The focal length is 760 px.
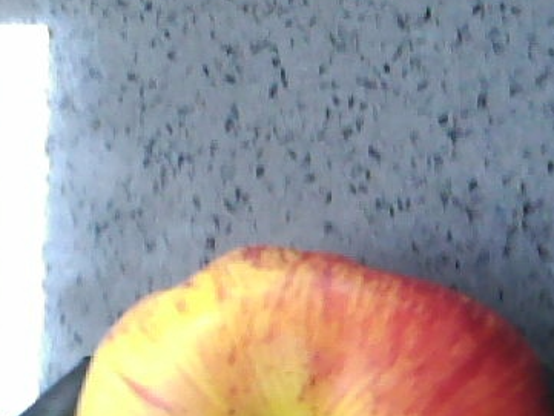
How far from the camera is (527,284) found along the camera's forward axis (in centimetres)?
15.7

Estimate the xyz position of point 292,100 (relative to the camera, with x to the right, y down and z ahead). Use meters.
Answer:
(0.003, -0.024, 0.168)

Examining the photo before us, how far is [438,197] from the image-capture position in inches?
6.33

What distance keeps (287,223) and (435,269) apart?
33 millimetres

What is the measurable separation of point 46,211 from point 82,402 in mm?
89

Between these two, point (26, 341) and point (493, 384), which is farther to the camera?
point (26, 341)

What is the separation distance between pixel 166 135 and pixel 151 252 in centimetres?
2.6

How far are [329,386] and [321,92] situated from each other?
0.089 metres

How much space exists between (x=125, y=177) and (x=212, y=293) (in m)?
0.084

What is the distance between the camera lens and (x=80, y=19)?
0.582 feet

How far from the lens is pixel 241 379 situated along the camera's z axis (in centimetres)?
9.1

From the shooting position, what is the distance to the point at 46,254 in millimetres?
174

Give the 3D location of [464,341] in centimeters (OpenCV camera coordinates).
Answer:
(2.3, 1.7, 9.3)

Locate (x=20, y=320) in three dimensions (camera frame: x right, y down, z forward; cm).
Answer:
(-5.7, 2.5, 17.4)

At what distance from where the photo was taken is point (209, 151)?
0.170m

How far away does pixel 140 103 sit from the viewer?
174 mm

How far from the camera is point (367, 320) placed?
0.094 metres

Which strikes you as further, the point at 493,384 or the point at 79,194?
the point at 79,194

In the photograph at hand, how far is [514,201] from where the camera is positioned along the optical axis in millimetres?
158

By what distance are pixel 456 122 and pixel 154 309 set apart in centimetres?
9.1
